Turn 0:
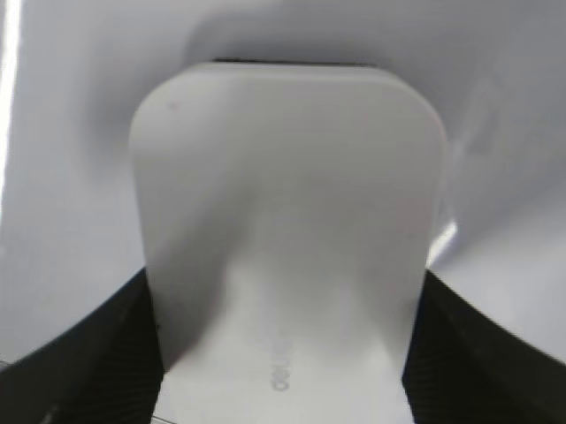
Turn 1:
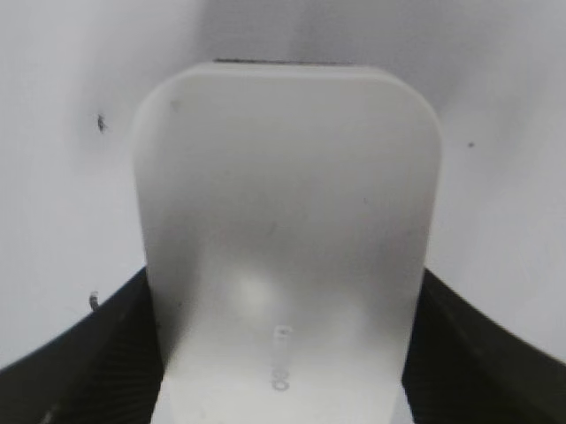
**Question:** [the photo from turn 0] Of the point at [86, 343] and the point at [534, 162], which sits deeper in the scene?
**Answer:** the point at [534, 162]

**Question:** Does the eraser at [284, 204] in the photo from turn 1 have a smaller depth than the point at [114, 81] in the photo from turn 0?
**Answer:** yes

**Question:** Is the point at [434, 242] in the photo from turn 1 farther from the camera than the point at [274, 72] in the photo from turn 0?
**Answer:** yes

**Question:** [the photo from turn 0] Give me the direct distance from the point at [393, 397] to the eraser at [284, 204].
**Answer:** about 0.061 meters

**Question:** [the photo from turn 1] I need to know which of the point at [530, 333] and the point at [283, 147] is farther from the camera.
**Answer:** the point at [530, 333]

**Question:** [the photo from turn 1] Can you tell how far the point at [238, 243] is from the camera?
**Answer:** about 0.092 meters

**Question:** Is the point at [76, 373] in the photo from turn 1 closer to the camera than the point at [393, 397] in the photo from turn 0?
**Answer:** yes

